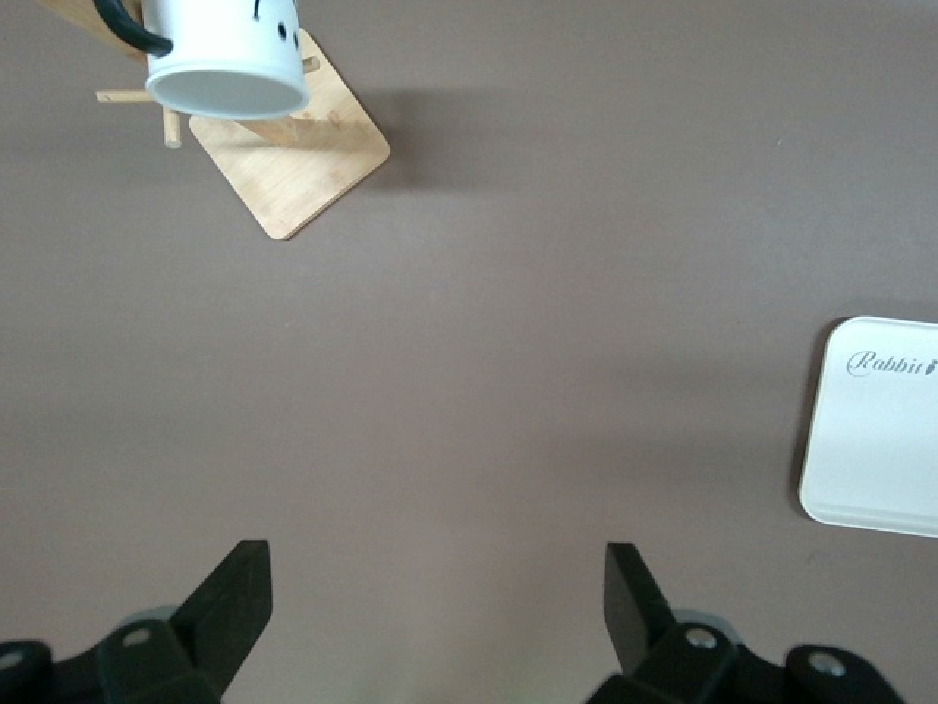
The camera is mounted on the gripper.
To reach the cup, the hand has to go left.
The along-axis distance from the fingertips to the cup works out to 144 mm.
In the gripper frame, the cup's up/down displacement from the approach line is 205 mm up.
